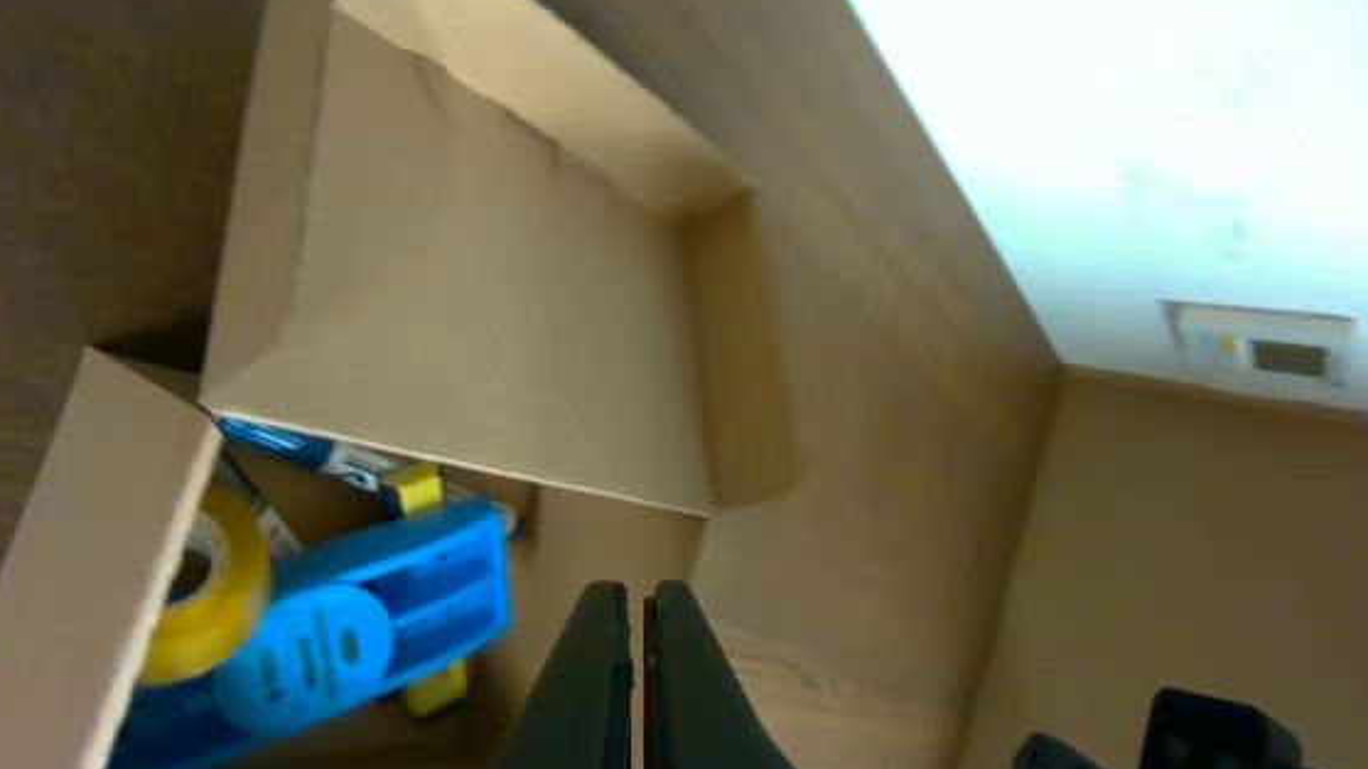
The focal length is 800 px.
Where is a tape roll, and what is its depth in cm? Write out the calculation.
Location: (214, 608)
Edge pixels: (188, 679), (249, 508)
Size in pixels = sqrt((249 - 188)**2 + (679 - 508)**2) = 182 px
True size ~ 4.9 cm
Depth = focal length * true size / size in pixels = 800 * 4.9 / 182 = 21.5 cm
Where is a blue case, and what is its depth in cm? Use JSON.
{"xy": [389, 605], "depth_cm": 26.6}
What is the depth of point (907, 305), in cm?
62.6
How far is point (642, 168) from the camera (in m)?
0.32
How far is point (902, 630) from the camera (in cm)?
70.7
